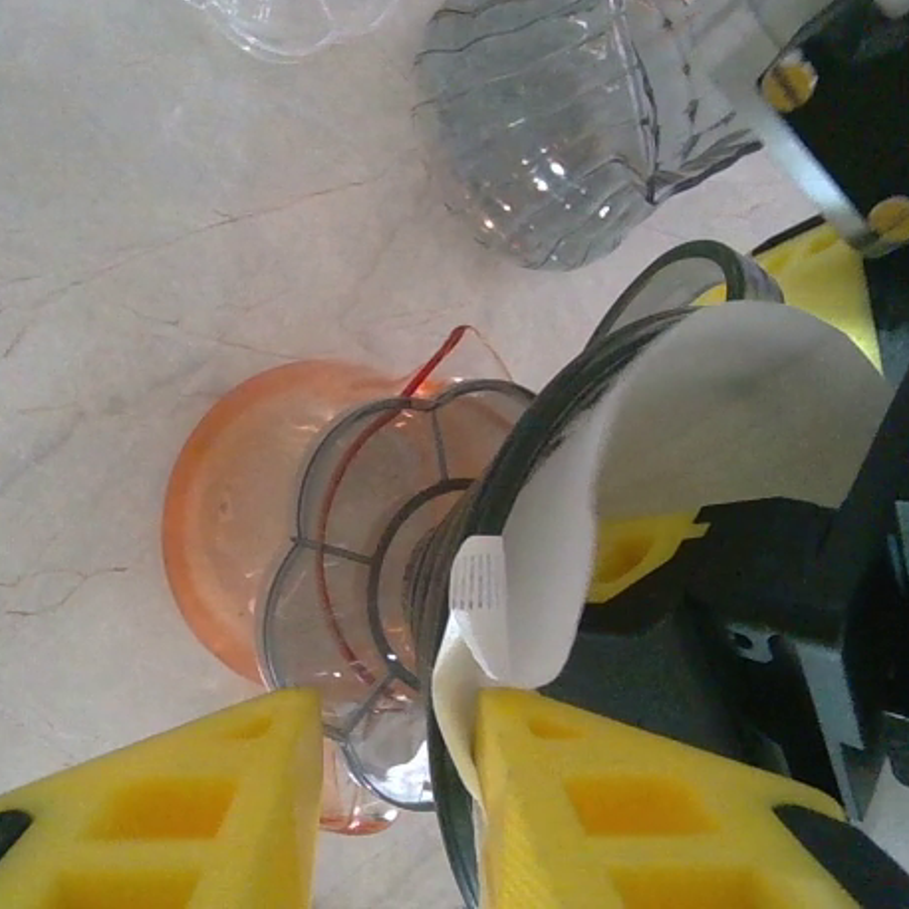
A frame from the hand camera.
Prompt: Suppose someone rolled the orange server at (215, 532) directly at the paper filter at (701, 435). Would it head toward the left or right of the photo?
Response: Right

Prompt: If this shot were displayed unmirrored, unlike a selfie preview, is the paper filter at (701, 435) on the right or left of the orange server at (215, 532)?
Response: Right

